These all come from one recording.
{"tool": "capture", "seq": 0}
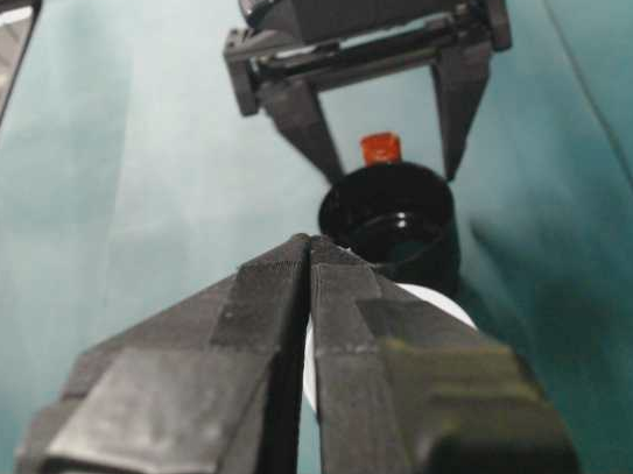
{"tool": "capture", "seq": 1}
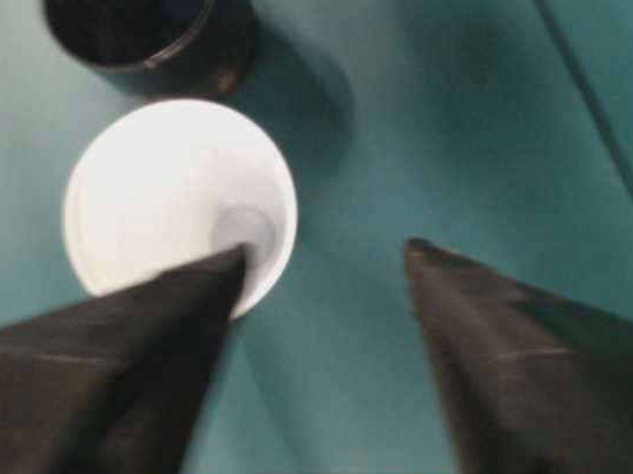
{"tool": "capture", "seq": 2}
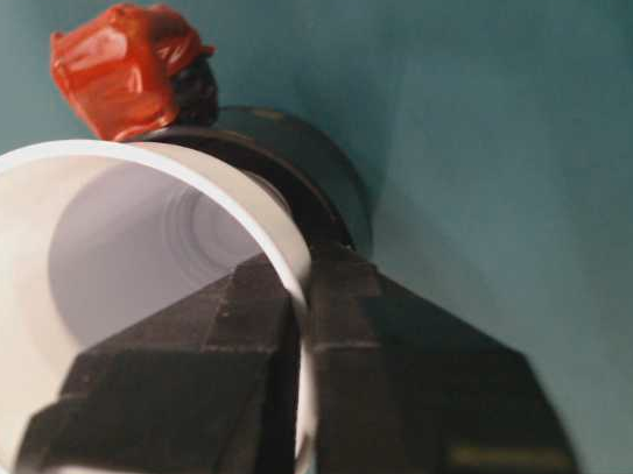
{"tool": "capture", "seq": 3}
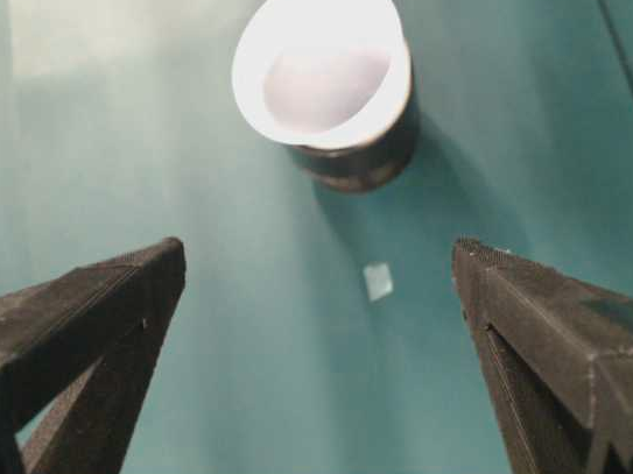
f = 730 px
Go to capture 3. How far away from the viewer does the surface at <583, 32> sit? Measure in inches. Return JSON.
{"value_in": 15.3}
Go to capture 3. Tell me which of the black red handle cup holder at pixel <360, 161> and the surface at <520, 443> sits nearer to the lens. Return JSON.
{"value": "surface at <520, 443>"}
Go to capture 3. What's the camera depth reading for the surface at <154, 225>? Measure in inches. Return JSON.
{"value_in": 16.0}
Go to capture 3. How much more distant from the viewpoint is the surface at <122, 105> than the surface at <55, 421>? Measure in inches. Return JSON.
{"value_in": 13.5}
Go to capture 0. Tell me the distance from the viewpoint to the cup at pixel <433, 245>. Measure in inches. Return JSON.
{"value_in": 13.8}
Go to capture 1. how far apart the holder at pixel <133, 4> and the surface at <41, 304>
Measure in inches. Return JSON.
{"value_in": 5.4}
